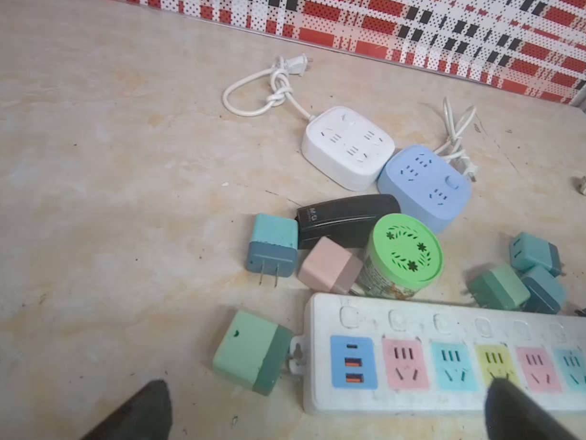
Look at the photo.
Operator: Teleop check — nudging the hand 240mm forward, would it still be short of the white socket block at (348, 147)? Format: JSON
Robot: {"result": true}
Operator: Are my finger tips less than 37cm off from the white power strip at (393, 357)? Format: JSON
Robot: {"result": true}
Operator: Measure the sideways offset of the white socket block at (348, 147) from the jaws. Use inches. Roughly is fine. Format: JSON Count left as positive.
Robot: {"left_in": -1}
